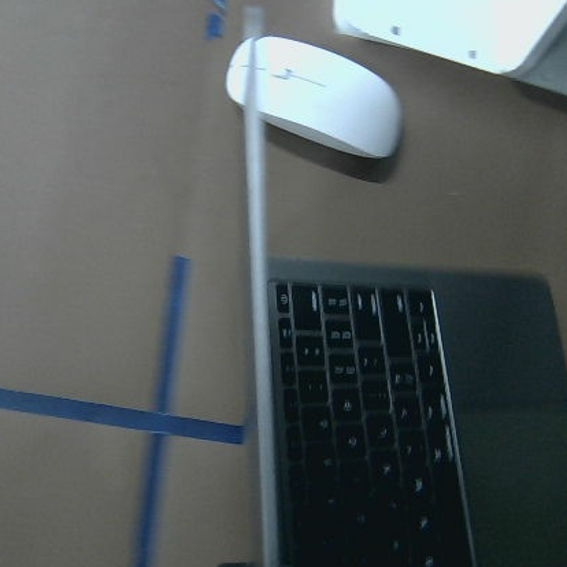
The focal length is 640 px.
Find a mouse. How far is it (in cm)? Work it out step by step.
Location: (318, 95)
Edges: (311, 140), (339, 54)
Size in pixels = √((339 - 311)² + (140 - 54)²) = 90 px
True size ≈ 5.7 cm
Depth = focal length · true size / size in pixels = 640 · 5.7 / 90 = 40.5 cm
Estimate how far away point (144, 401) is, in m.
0.330
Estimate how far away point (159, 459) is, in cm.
32.4
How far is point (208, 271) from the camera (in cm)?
35.9
